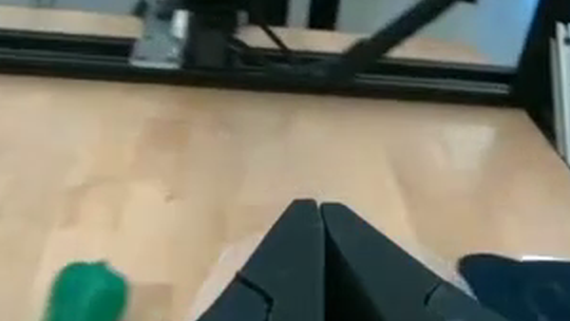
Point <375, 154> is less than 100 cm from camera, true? yes
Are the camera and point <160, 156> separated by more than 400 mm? yes
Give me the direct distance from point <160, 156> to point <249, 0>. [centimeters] That's roughly 19 cm.
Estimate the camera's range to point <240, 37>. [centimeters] Approximately 72 cm.
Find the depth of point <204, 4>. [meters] Depth: 0.62 m.
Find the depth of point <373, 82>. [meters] Maybe 0.67 m.
